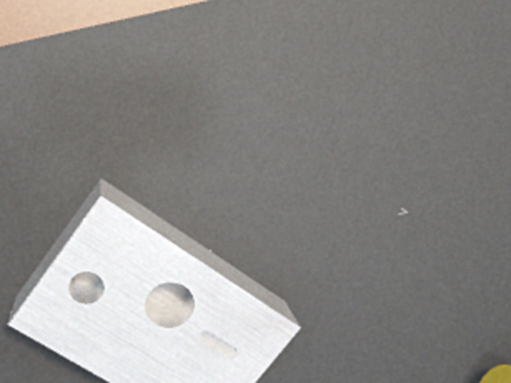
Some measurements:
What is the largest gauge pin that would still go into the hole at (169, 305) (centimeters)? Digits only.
2
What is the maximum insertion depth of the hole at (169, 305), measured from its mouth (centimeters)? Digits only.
2
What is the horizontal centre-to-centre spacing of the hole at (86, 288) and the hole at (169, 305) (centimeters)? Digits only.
4
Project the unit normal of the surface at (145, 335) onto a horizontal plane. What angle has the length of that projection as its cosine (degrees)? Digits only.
90
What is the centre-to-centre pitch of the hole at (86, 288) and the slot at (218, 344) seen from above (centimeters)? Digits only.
6
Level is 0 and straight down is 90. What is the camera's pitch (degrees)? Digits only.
70
